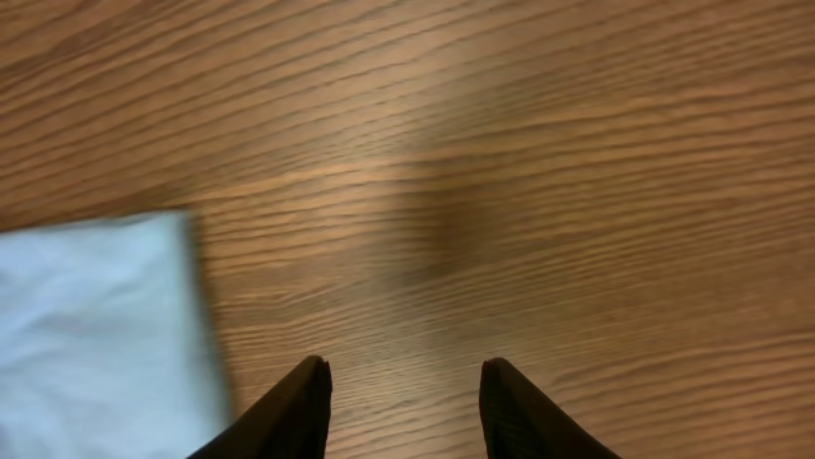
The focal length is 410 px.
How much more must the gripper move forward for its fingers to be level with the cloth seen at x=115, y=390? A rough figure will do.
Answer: About 5 inches.
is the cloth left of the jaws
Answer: Yes
